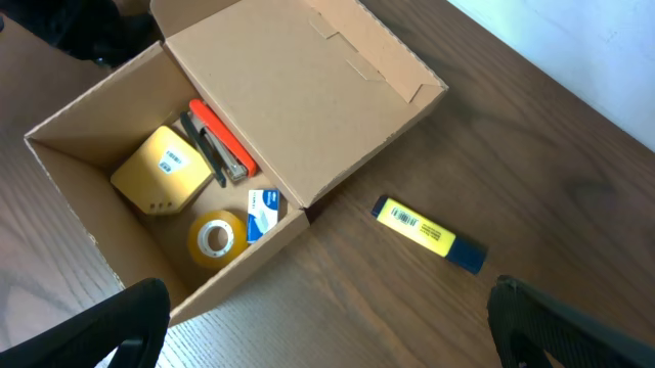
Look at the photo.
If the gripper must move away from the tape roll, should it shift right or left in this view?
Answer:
right
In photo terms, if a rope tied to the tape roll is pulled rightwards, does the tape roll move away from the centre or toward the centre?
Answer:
toward the centre
